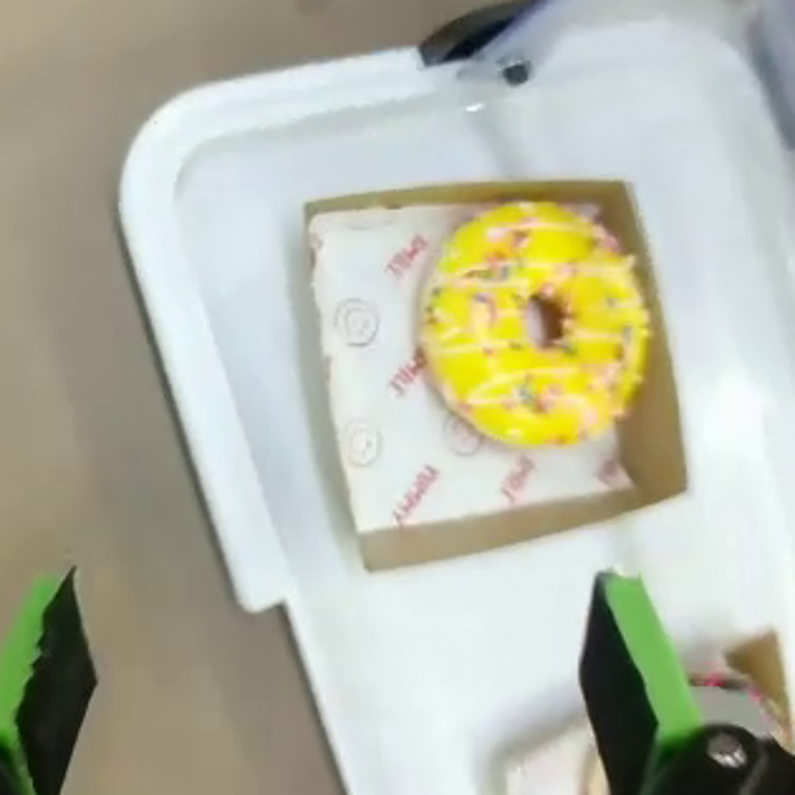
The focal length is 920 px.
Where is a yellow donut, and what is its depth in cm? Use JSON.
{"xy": [536, 329], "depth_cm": 33.9}
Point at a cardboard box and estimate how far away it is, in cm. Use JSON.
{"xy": [649, 435], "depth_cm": 35.2}
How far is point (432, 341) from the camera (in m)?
0.33
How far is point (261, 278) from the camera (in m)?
0.33
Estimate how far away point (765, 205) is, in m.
0.41
